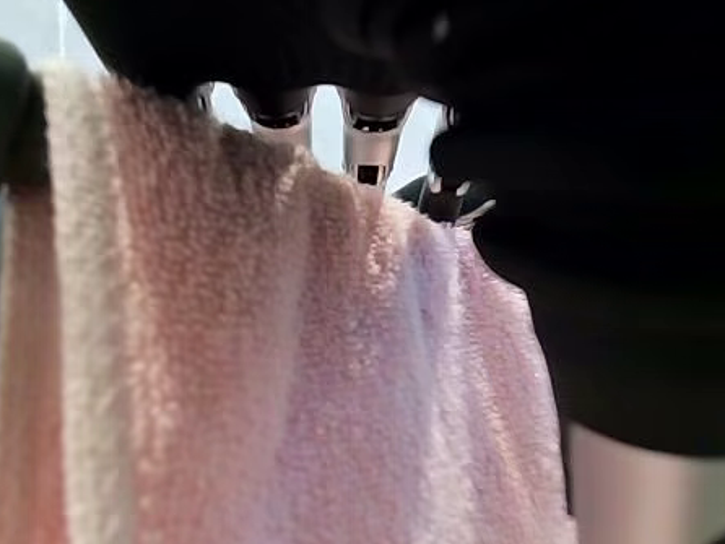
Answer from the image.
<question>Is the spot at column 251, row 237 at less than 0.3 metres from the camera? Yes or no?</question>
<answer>Yes</answer>
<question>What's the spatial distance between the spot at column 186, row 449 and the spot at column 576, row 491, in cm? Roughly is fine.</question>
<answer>Approximately 7 centimetres</answer>
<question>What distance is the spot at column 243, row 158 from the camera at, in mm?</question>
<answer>Approximately 109 millimetres</answer>
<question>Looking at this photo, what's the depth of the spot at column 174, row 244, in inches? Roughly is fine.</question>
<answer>Approximately 4 inches</answer>
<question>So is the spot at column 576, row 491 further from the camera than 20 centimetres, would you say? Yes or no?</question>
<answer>No</answer>
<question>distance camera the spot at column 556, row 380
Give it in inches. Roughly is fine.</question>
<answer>Approximately 3 inches</answer>
